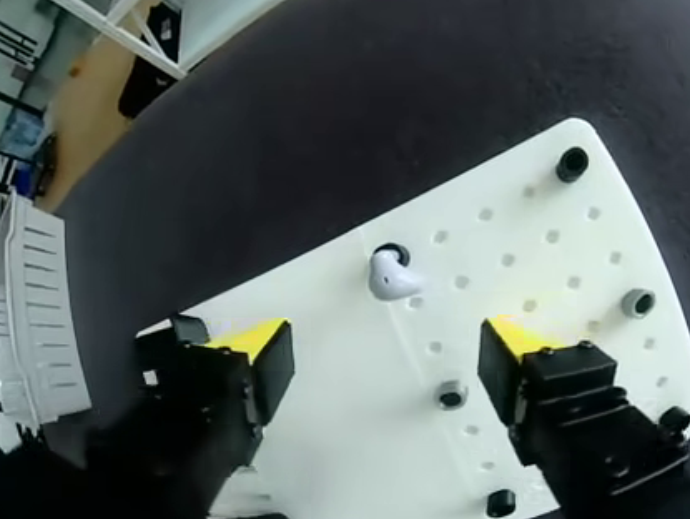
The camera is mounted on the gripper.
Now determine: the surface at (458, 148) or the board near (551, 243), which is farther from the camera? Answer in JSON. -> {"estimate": "surface at (458, 148)"}
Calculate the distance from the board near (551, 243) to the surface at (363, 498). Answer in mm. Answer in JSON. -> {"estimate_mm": 147}
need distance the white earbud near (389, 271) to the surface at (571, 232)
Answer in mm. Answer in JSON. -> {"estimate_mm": 74}
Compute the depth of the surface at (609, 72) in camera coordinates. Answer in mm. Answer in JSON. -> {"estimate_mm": 112}
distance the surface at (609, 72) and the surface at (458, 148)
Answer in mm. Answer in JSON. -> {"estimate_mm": 87}
